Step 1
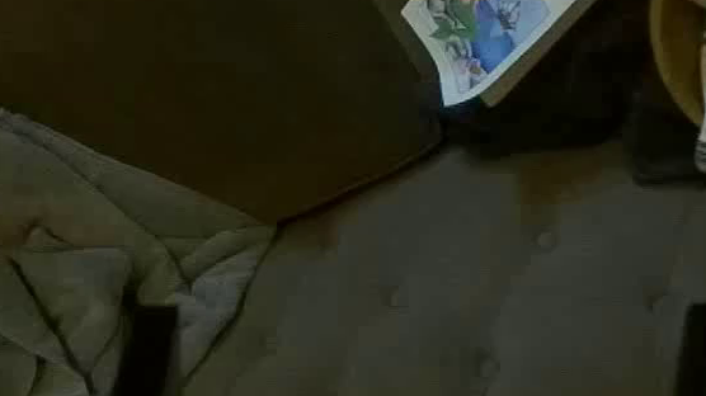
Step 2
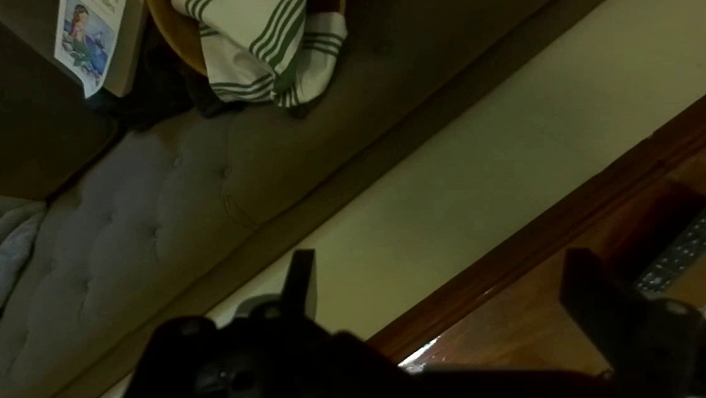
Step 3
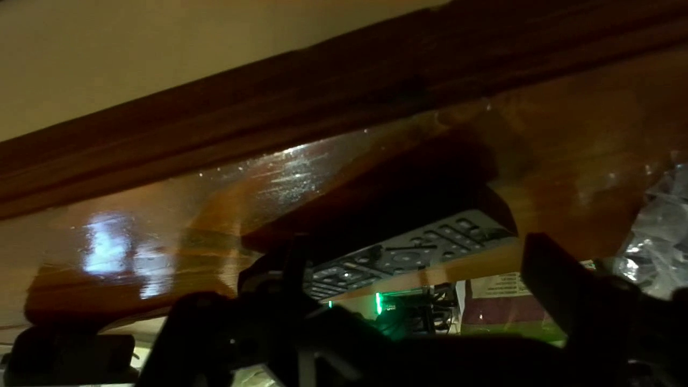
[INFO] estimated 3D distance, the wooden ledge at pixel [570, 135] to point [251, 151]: 131 mm
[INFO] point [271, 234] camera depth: 225 mm
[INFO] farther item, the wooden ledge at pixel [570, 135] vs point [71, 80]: Point [71, 80]
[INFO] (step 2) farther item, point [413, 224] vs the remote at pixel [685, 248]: Point [413, 224]
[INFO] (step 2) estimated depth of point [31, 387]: 785 mm
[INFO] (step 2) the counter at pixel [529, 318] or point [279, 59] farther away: Point [279, 59]
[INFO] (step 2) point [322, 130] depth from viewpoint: 712 mm
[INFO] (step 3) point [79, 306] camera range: 317 mm
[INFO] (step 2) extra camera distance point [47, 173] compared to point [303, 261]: 755 mm
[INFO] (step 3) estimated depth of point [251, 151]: 158 mm
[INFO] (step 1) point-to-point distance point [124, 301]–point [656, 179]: 591 mm
